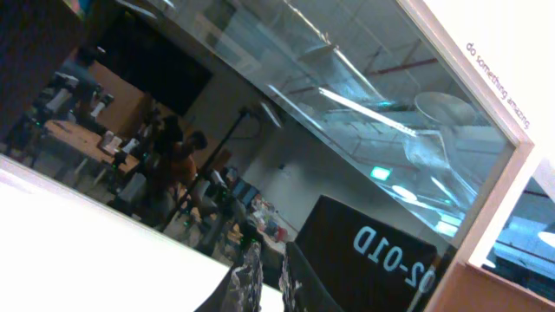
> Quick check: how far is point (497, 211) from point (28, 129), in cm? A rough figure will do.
approx. 147 cm
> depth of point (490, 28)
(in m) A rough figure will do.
approx. 0.82 m
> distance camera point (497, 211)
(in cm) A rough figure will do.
approx. 101 cm
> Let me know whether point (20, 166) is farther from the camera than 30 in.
no
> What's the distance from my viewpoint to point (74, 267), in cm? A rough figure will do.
approx. 58 cm
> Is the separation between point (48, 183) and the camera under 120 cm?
yes
